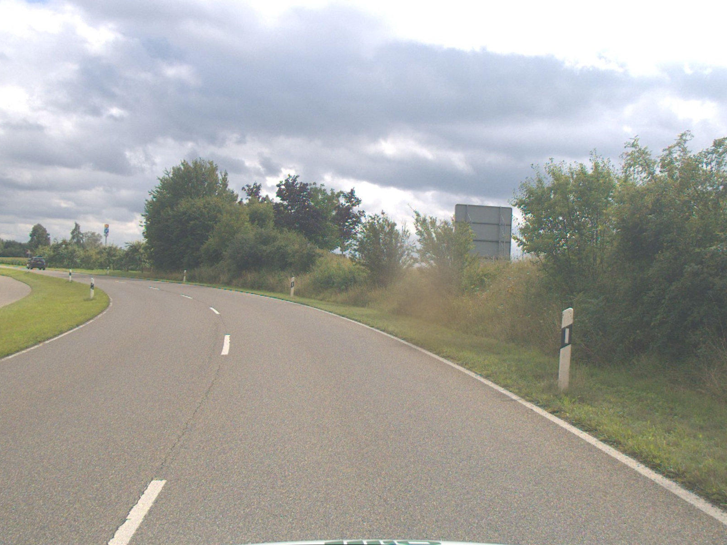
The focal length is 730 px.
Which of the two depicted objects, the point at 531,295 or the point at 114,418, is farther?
the point at 531,295

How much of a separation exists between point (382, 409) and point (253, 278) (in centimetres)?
4191

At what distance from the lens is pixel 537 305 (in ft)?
59.3

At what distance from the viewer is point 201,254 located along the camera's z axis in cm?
6546

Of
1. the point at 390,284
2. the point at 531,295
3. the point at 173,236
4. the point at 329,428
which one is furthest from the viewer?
the point at 173,236

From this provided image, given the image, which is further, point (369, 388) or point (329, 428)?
point (369, 388)

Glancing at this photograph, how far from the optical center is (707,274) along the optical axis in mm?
10224

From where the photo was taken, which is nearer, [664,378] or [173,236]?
[664,378]

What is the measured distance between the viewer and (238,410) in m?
8.18

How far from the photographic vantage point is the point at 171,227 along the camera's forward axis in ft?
234

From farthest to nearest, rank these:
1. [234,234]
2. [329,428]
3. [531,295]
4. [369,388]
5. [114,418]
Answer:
1. [234,234]
2. [531,295]
3. [369,388]
4. [114,418]
5. [329,428]

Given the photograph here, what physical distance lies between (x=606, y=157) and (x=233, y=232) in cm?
4784

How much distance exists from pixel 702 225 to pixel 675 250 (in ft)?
2.04

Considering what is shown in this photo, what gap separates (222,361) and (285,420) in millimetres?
4973

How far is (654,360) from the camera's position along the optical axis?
11023 millimetres

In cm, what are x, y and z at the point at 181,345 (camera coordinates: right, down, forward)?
(-372, 142, 1487)

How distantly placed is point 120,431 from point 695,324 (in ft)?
27.2

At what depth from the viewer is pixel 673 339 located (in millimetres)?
11522

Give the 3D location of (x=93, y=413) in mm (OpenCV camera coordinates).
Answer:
(-2953, 1469, 7953)

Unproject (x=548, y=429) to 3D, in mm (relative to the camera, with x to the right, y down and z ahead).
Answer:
(1790, 1450, 7171)

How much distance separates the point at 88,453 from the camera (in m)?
6.24

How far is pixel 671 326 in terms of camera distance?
10.9m

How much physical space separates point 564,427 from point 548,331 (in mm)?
7568
